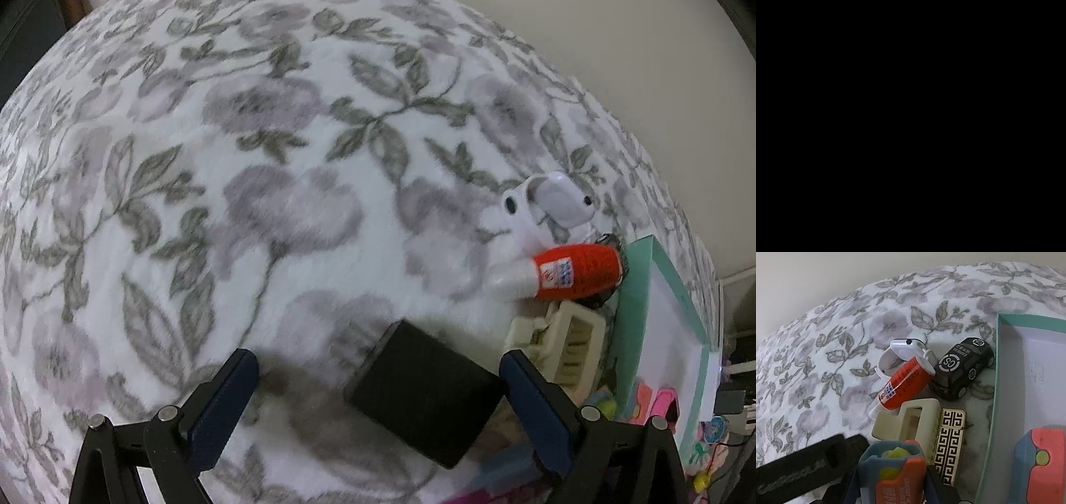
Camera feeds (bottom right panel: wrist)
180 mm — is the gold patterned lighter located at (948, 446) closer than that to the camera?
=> Yep.
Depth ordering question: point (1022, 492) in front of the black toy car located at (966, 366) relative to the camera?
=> Yep.
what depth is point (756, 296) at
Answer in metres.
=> About 0.481 m.
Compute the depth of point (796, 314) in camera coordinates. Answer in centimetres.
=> 54.2 cm, roughly.
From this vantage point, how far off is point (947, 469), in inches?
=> That's 4.8 in.
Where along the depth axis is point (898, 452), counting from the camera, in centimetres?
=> It's roughly 10.4 cm from the lens.
